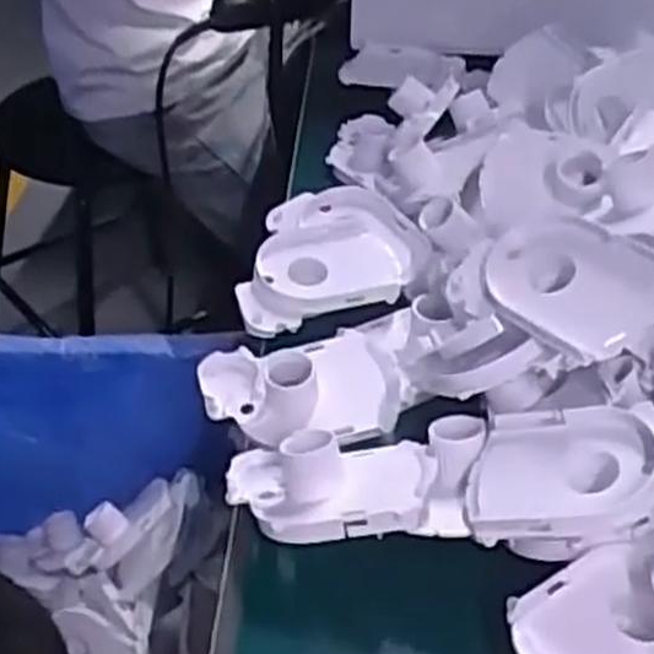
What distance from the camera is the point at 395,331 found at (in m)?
0.565

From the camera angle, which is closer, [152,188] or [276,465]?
[276,465]

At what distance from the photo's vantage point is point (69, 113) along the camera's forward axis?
4.016 feet

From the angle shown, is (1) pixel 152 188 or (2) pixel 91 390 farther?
(1) pixel 152 188

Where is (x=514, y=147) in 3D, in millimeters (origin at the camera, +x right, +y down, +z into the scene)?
(111, -106, 577)

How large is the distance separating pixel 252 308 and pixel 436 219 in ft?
0.427

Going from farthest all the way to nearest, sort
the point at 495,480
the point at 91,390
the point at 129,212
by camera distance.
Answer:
the point at 129,212 > the point at 91,390 > the point at 495,480

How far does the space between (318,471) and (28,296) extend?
112.2 centimetres

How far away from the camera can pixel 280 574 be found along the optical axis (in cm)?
46.3

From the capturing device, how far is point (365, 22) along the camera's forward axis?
88.3cm

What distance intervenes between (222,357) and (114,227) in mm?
992

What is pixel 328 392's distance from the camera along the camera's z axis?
1.723 feet

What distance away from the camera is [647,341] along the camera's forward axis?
45.2 centimetres

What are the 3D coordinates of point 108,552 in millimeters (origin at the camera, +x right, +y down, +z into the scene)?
(-172, 178, 790)

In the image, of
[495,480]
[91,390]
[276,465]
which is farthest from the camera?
[91,390]

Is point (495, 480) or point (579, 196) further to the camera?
point (579, 196)

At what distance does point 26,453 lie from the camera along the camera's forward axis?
81.7 cm

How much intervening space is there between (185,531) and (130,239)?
2.534 feet

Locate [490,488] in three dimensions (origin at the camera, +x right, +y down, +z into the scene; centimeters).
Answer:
(7.3, 7.2, 44.0)

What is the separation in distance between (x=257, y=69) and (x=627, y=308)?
850 mm

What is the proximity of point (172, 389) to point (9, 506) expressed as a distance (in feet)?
0.638

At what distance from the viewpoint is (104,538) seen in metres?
0.794

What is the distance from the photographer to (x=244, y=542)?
18.40 inches
